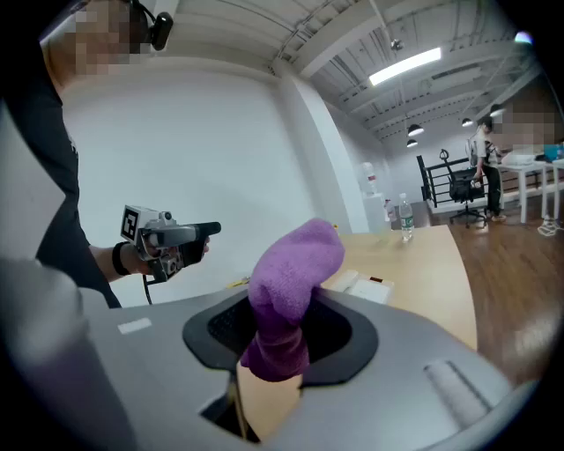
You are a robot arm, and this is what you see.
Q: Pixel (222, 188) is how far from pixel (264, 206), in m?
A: Around 0.326 meters.
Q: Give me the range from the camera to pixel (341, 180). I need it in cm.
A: The depth is 125.8 centimeters.
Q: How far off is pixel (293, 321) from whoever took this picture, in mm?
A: About 79 millimeters.
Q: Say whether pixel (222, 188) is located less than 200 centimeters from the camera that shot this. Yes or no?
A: yes
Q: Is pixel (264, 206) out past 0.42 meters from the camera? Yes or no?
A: yes
